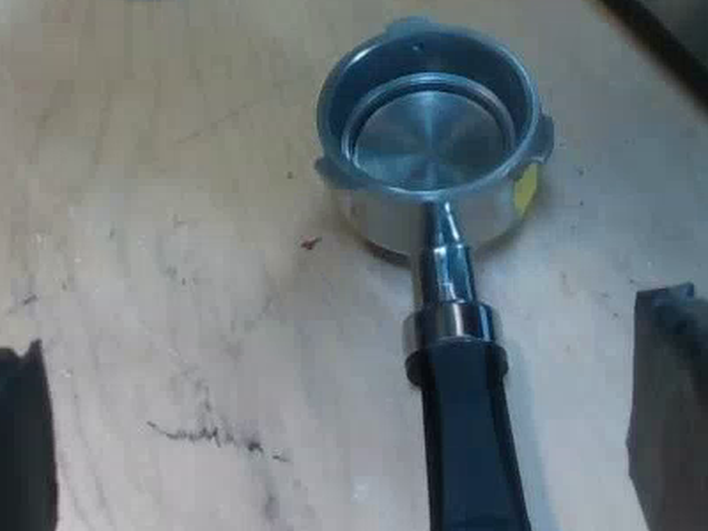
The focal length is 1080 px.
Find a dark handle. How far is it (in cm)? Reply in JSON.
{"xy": [480, 521], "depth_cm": 24.5}
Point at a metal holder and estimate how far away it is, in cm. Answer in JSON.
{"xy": [432, 126], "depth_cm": 30.6}
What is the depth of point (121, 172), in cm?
33.0
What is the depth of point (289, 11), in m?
0.358
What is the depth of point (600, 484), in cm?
27.3
